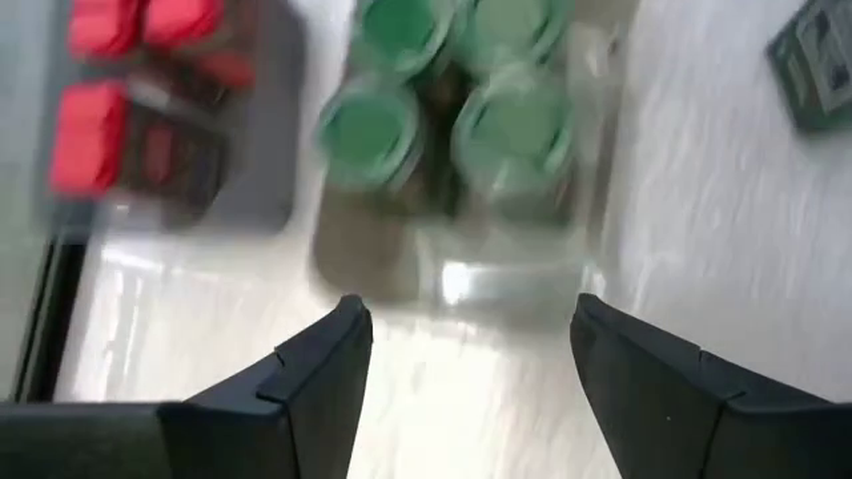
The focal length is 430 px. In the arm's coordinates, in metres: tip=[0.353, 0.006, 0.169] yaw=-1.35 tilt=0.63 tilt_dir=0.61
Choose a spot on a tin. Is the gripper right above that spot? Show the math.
Tin: at (812, 67)
Going straight down, the gripper lands at: (519, 336)
Error right in the picture ~ 0.153 m
Error up in the picture ~ 0.130 m
Picture right, in the arm's axes = (cos(yaw), sin(yaw)) = (cos(-1.35), sin(-1.35)) = (0.219, -0.976)
Picture up, in the arm's axes = (-sin(yaw), cos(yaw)) = (0.976, 0.219)
Move = error right * picture right + error up * picture up = 0.153 * (0.219, -0.976) + 0.130 * (0.976, 0.219) = (0.160, -0.121) m
New position = tip + move = (0.353, 0.006) + (0.160, -0.121) = (0.513, -0.115) m
Distance to move = sqrt(0.160**2 + (-0.121)**2) = 0.201 m
Lined up (within 0.02 m)? 0.201 >= 0.02, so no
